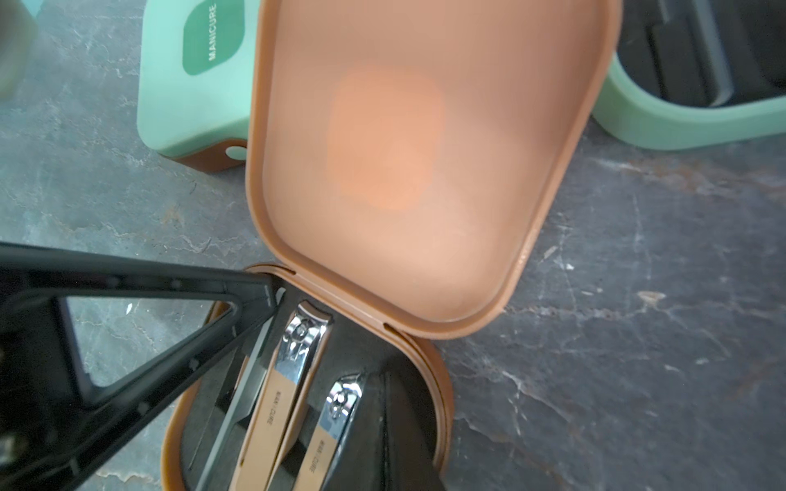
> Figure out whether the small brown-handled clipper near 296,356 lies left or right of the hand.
Left
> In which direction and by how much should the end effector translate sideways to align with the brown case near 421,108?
11 mm right
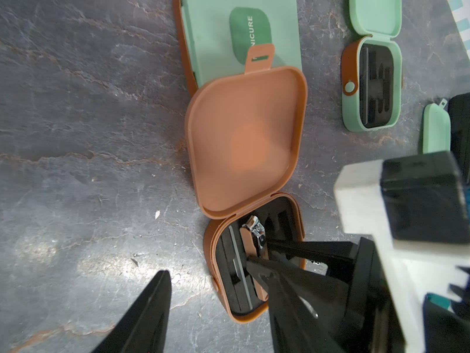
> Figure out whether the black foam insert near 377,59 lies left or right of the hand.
Right
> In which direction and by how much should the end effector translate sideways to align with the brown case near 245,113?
21 mm right
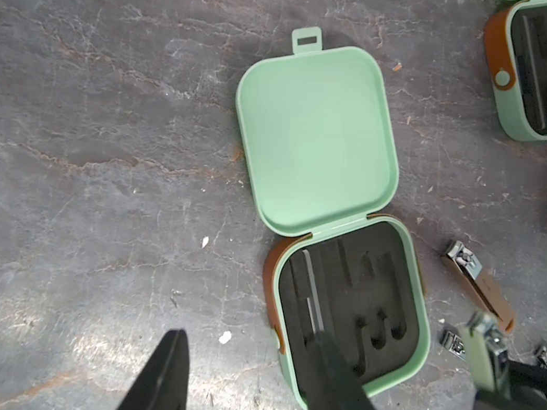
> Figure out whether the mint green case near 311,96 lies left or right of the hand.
Right
